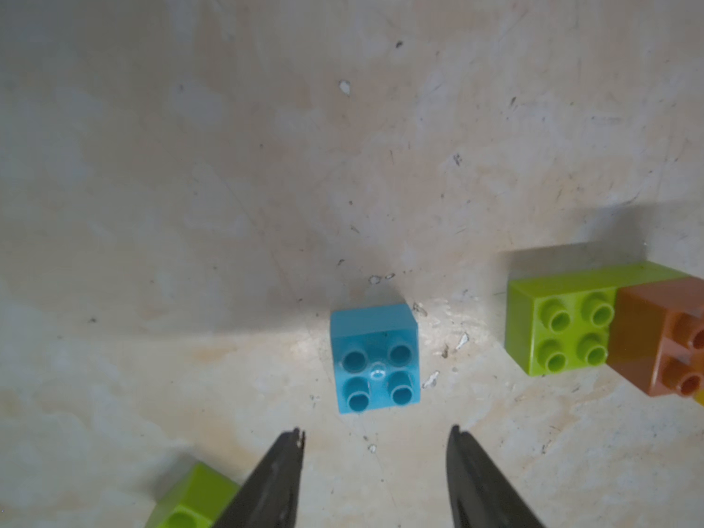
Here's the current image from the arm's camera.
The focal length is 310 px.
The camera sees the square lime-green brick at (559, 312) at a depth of 110 mm.
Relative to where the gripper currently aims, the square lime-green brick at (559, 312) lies 68 mm to the right and 23 mm up.
